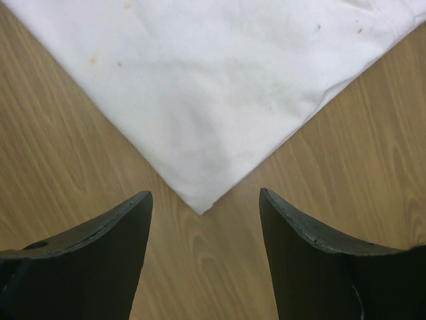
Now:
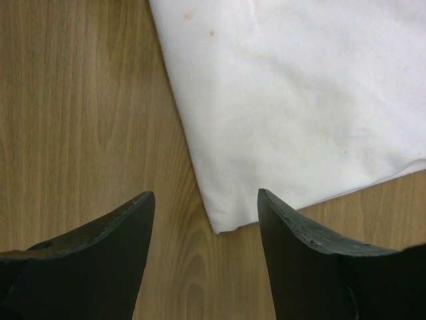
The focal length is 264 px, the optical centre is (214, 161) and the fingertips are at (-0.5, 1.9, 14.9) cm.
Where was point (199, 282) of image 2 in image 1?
[207, 255]
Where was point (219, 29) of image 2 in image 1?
[124, 57]
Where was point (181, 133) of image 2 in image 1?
[137, 152]
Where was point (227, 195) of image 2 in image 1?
[193, 184]
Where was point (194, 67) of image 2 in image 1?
[119, 99]
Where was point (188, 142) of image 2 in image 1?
[145, 157]
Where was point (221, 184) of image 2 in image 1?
[185, 177]
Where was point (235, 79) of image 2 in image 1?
[156, 91]
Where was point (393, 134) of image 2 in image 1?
[301, 76]
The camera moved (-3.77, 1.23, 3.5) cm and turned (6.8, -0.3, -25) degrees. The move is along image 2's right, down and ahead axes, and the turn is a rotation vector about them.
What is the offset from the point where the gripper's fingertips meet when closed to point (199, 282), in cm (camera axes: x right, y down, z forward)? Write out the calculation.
Same point in image 1: (207, 255)
Lens distortion: small
With the camera's turn undone = (207, 255) rotated by (-6.8, 0.3, 25) degrees = (160, 279)
Shift in x = 160 - 199 = -39 px
Pixels from centre = 160 - 214 = -54 px
Depth = (focal length · move right - pixels from centre · move ahead) / shift = (264 · (-3.77) - (-54) · 3.5) / (-39) = (-995.28 - (-189)) / (-39) = -806.28 / (-39) = 20.7 cm
Right of the camera = (x - centre x) · depth / focal length = (199 - 214) · 20.7 / 264 = -1.2 cm
Down from the camera = (y - centre y) · depth / focal length = (282 - 161) · 20.7 / 264 = 9.5 cm
From the fingertips = (right, down, depth) - fingertips = (-1.2, 9.5, 20.7) - (-0.5, 1.9, 14.9) = (-0.7, 7.6, 5.8) cm
Would the fingertips close on that exact spot? no
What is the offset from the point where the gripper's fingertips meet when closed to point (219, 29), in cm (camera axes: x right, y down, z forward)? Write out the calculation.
Same point in image 1: (124, 57)
Lens distortion: small
With the camera's turn undone = (124, 57) rotated by (-6.8, 0.3, 25) degrees = (173, 65)
Shift in x = 173 - 219 = -46 px
Pixels from centre = 173 - 214 = -41 px
Depth = (focal length · move right - pixels from centre · move ahead) / shift = (264 · (-3.77) - (-41) · 3.5) / (-46) = (-995.28 - (-143.5)) / (-46) = -851.78 / (-46) = 18.5 cm
Right of the camera ≈ 0.4 cm
Down from the camera ≈ -9.4 cm
From the fingertips = (right, down, depth) - fingertips = (0.4, -9.4, 18.5) - (-0.5, 1.9, 14.9) = (0.9, -11.3, 3.6) cm
Would the fingertips close on that exact spot? no
